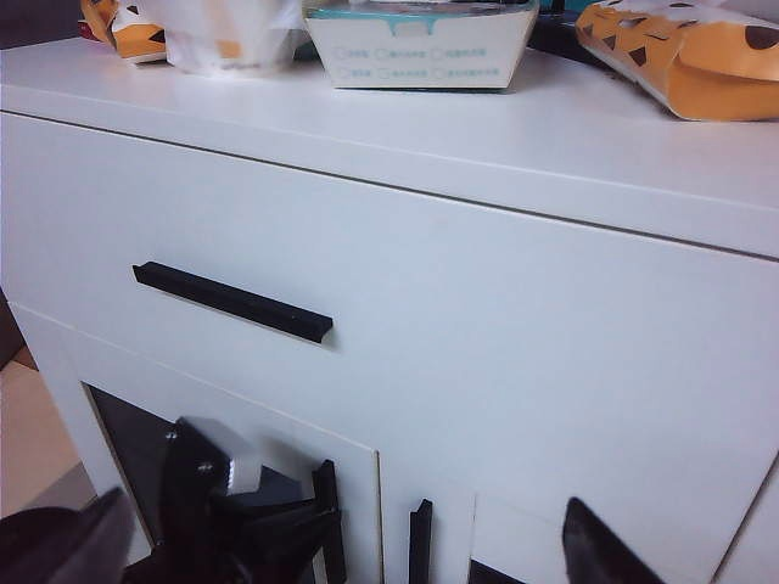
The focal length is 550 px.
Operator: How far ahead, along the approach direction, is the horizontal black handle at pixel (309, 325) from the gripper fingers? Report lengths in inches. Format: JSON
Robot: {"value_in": 7.7}
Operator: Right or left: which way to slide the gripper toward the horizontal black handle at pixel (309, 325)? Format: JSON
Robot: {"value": "left"}
